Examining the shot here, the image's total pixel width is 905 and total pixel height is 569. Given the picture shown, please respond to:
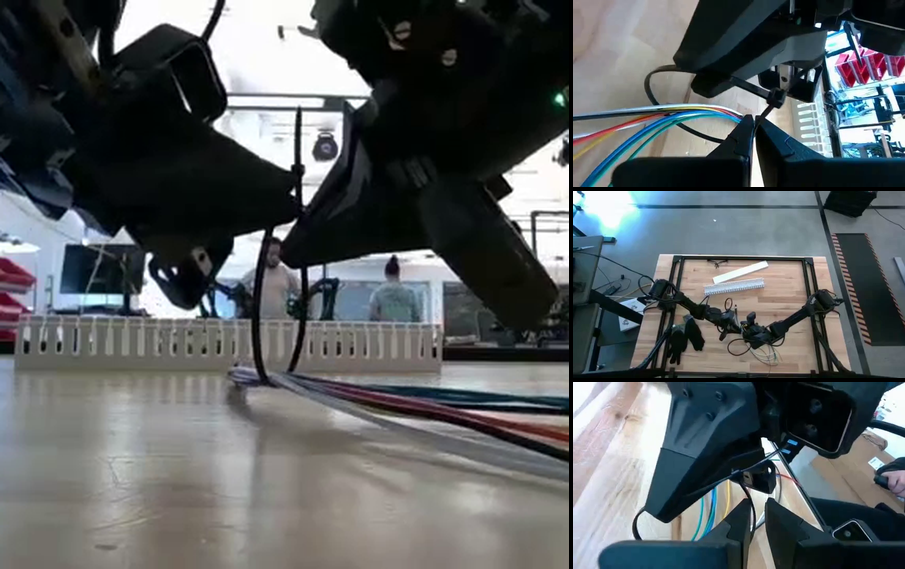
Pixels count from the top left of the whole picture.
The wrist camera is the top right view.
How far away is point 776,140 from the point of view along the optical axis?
2.80 inches

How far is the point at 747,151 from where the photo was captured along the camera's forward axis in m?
0.061

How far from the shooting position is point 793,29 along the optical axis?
8.9 cm

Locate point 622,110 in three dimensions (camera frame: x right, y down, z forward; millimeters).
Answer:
(-82, 12, 117)

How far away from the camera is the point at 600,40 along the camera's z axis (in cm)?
11.8

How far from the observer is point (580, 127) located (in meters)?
0.100

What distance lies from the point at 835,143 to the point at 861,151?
10.015ft

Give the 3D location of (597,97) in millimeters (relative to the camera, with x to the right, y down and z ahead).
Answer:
(-93, 2, 109)

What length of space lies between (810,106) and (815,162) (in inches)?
11.37

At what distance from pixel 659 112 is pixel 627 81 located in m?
0.033

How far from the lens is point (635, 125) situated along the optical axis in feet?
0.399

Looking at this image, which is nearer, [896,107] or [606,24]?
[606,24]

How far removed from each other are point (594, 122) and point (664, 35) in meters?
0.093

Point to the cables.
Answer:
(651,117)

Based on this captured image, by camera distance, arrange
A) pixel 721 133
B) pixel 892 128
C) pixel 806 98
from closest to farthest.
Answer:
pixel 806 98
pixel 721 133
pixel 892 128

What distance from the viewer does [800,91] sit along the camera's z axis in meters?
0.151

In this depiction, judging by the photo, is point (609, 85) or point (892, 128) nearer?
point (609, 85)

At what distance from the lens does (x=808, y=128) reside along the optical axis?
299 mm
